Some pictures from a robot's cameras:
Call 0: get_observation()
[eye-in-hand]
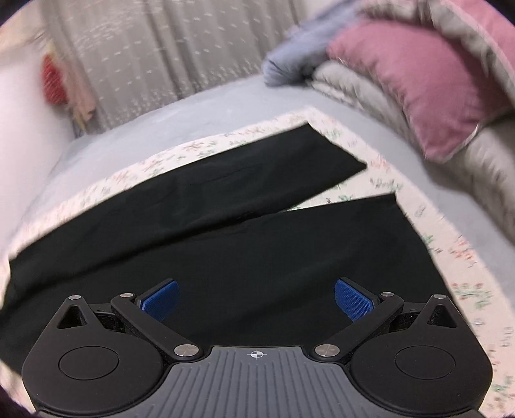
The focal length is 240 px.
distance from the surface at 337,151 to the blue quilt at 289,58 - 55.0 centimetres
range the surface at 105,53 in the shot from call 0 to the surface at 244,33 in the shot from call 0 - 134.2 centimetres
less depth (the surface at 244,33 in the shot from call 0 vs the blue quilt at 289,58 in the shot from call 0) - the blue quilt at 289,58 in the shot from call 0
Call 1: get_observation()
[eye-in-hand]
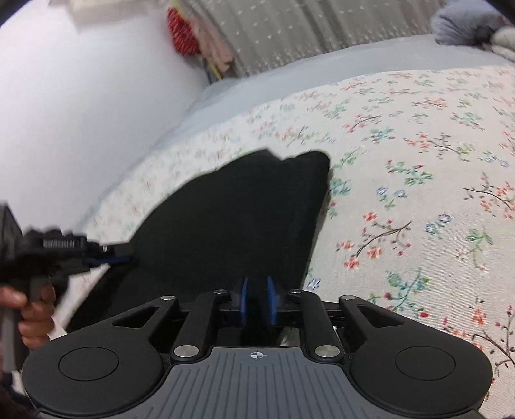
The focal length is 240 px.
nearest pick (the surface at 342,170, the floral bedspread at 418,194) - the floral bedspread at 418,194
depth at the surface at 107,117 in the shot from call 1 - 136.0 centimetres
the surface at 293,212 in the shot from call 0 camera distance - 31.4 centimetres
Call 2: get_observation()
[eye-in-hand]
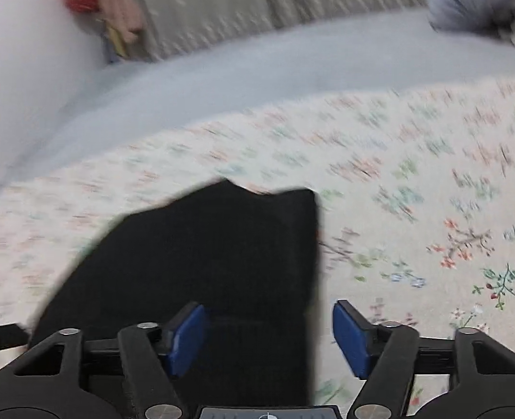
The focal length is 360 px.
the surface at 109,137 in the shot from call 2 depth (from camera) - 81.6 centimetres
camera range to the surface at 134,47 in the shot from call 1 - 146.5 centimetres
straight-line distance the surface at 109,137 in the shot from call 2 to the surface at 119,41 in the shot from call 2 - 185.3 centimetres
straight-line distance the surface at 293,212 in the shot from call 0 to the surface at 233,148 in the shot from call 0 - 27.0 centimetres
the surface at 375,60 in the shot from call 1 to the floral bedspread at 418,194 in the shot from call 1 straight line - 71.2 centimetres
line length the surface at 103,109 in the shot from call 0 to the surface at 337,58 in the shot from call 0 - 235.1 centimetres
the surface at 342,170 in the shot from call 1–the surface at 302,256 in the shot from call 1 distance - 13.3 centimetres
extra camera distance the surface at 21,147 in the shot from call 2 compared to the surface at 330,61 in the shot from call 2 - 83.0 centimetres
